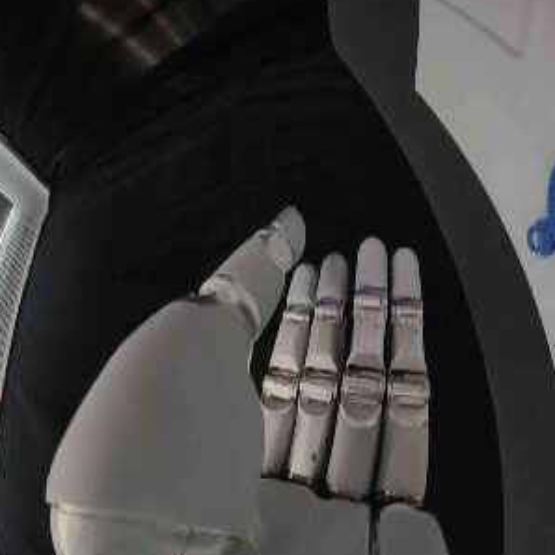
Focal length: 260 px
Depth to pixel <53, 323>, please. Use a full sentence.
Answer: In camera coordinates, pixel <53, 323> has a depth of 0.830 metres.
Tell me the distance from the camera to pixel <313, 161>. Use a full sentence.
Answer: In this image, the depth of pixel <313, 161> is roughly 0.770 metres.
Pixel <25, 216> from pixel <40, 328>, distance? Use a full sentence.
Answer: The straight-line distance between pixel <25, 216> and pixel <40, 328> is 0.723 metres.
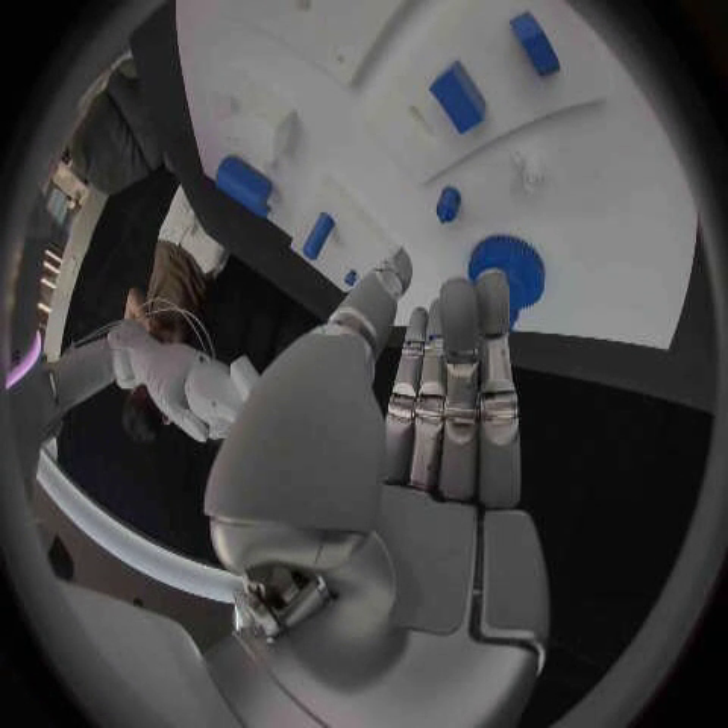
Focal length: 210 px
Depth to pixel <375, 213>, please. Use a full sentence.
Answer: In camera coordinates, pixel <375, 213> has a depth of 0.160 metres.
Tell me the distance from the camera to pixel <334, 170>. Use a full sentence.
Answer: In this image, the depth of pixel <334, 170> is roughly 0.136 metres.
The blue gear at pixel <524, 267> from pixel <273, 252>, distance? Use a full sentence.
Answer: The straight-line distance between the blue gear at pixel <524, 267> and pixel <273, 252> is 0.441 metres.
